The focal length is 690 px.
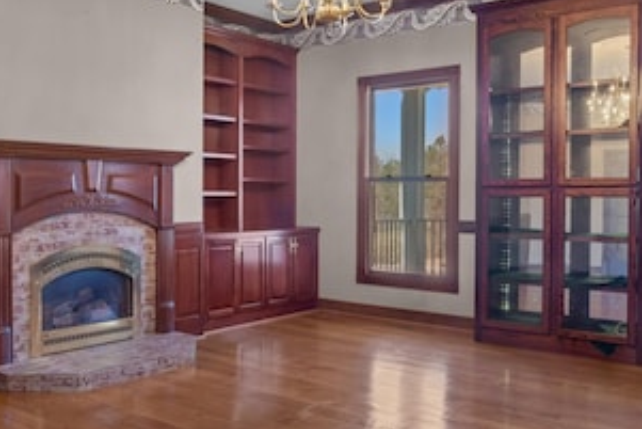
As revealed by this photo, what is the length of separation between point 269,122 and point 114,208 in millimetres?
2491

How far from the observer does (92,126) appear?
16.0 feet

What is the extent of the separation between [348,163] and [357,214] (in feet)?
1.71

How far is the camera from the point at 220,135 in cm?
668

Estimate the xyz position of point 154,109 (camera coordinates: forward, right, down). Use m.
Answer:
(5.34, -1.32, -0.83)

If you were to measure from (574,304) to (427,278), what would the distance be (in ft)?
4.72

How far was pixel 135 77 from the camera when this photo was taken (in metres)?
5.17

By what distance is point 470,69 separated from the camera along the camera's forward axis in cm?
613

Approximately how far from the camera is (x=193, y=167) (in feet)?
18.6

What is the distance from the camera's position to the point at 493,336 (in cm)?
563

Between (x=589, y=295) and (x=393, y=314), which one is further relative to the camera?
(x=393, y=314)

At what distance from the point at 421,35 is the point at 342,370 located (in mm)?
3318

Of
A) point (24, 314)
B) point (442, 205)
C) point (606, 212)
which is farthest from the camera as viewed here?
point (442, 205)

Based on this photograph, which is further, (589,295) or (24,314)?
(589,295)

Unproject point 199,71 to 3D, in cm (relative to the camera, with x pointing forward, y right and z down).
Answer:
(573, -104, -121)

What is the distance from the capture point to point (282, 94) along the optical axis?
712 centimetres

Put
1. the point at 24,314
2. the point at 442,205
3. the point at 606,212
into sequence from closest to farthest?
the point at 24,314 → the point at 606,212 → the point at 442,205

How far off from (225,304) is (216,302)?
0.34 feet

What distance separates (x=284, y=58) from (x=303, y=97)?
1.45 ft

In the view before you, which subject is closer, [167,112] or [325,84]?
[167,112]

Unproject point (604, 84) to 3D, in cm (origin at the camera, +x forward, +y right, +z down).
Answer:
(521, 208, -96)

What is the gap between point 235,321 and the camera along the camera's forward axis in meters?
6.21

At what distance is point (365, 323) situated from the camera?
640 centimetres
